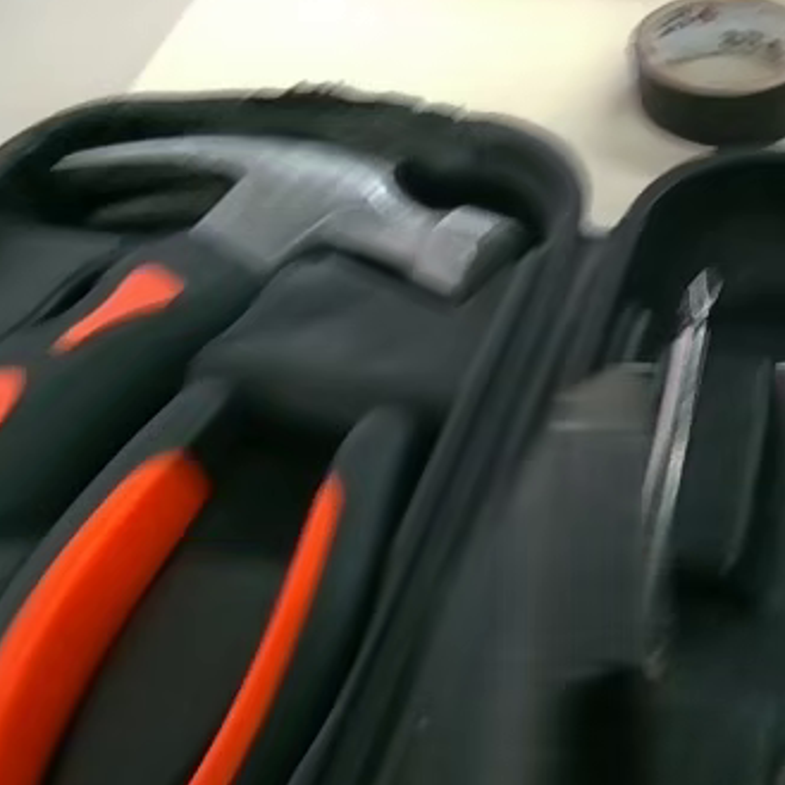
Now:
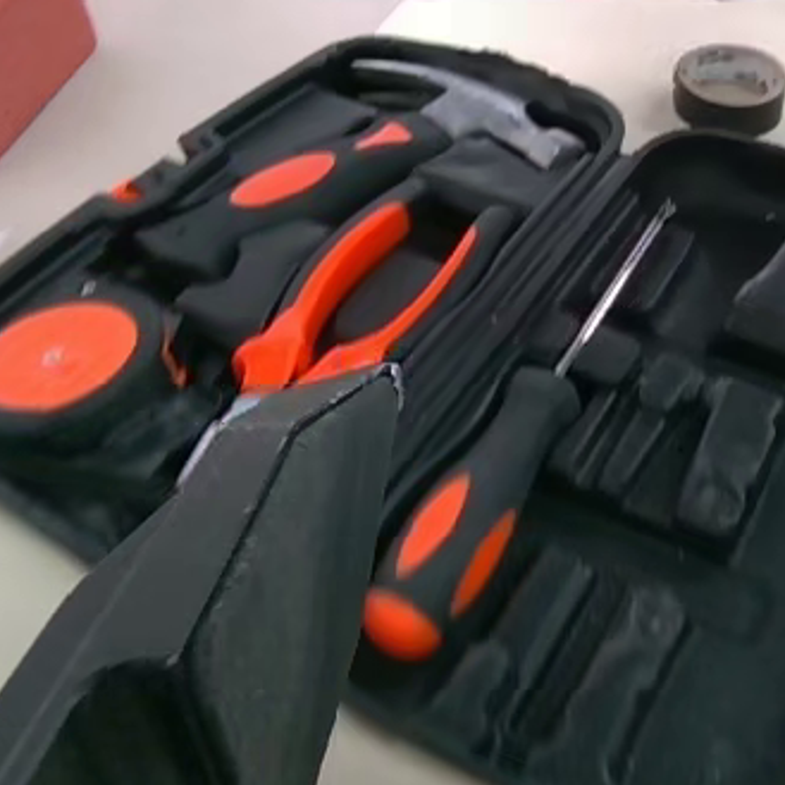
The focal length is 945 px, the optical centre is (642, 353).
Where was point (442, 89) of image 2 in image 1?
[236, 174]
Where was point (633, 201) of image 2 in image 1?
[641, 326]
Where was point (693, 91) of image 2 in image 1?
[670, 83]
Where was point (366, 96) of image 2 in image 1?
[101, 215]
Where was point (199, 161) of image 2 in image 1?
out of view
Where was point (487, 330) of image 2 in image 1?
[412, 773]
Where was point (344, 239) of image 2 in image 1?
[47, 587]
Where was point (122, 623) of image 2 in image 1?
on the gripper
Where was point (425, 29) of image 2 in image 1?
[212, 68]
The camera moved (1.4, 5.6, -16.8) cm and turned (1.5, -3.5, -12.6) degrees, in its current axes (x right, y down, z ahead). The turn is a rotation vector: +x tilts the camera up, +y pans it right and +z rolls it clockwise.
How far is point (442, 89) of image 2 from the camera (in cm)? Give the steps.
In image 1: (236, 174)
Lens distortion: small
Corrected for the turn = (236, 174) rotated by (-1.5, 3.5, 12.6) degrees = (349, 128)
Shift in x = 349 - 442 = -93 px
Pixels from centre = 349 - 642 = -293 px
Depth = (focal length * move right - pixels from centre * move ahead) / shift = (945 * 1.4 - (-293) * (-16.8)) / (-93) = (1323 - 4922.4) / (-93) = -3599.4 / (-93) = 38.7 cm
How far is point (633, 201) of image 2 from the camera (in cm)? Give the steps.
In image 1: (641, 326)
Lens distortion: small
Corrected for the turn = (641, 326) rotated by (-1.5, 3.5, 12.6) degrees = (702, 357)
Shift in y = 357 - 201 = 156 px
Pixels from centre = 357 - 353 = 4 px
Depth = (focal length * move down - pixels from centre * move ahead) / shift = (945 * 5.6 - 4 * (-16.8)) / 156 = (5292 - (-67.2)) / 156 = 5359.2 / 156 = 34.4 cm
